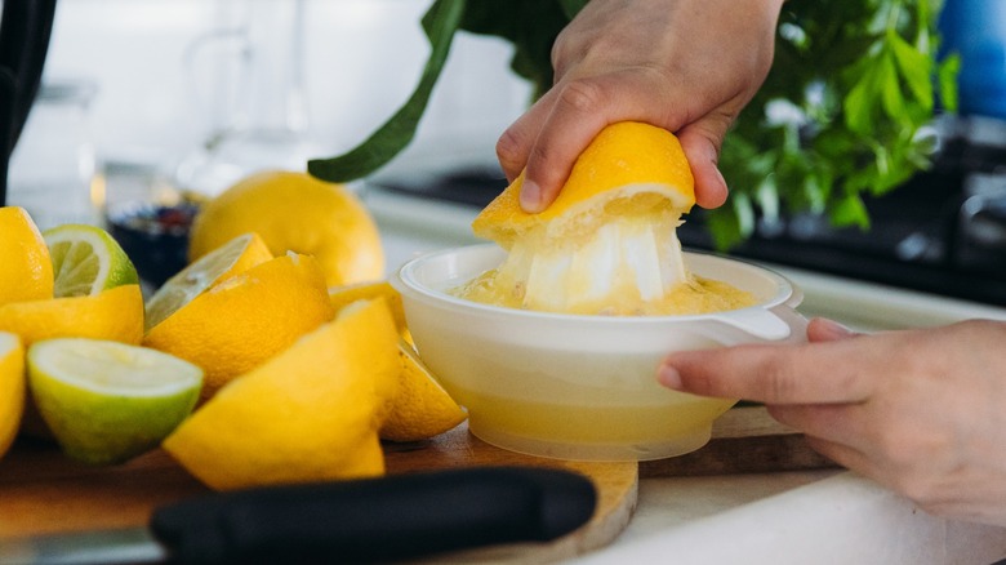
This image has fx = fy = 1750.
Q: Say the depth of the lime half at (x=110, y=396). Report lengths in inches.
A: 20.0 in
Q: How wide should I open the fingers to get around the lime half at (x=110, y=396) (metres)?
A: 0.049 m
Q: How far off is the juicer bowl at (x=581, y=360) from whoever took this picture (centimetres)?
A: 53.0 cm
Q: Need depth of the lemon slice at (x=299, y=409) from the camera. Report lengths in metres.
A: 0.494 m
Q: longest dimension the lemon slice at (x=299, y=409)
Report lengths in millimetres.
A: 67 mm
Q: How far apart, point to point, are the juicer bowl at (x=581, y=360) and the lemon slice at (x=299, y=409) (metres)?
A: 0.089 m
